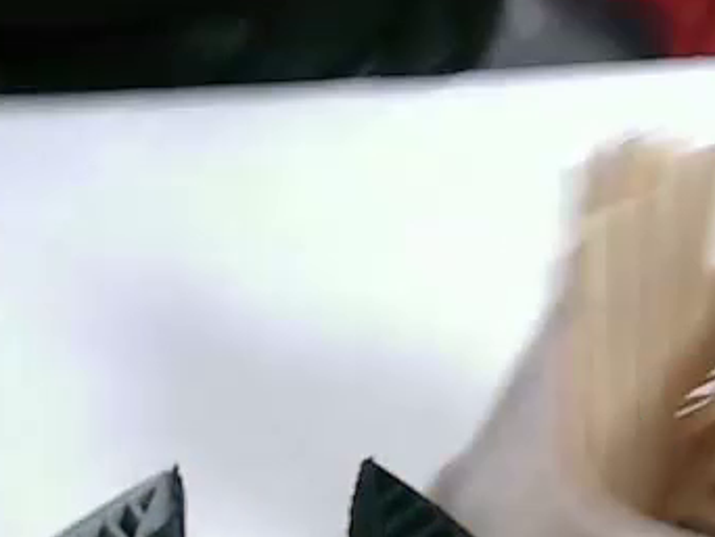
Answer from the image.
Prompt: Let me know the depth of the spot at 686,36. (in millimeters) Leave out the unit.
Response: 1386

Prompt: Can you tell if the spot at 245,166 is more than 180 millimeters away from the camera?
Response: Yes.

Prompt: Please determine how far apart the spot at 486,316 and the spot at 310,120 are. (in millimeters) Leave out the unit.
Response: 101

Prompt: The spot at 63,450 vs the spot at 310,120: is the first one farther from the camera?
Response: No.

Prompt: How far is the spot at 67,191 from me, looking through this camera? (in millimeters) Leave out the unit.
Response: 344

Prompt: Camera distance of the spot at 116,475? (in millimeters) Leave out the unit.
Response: 308

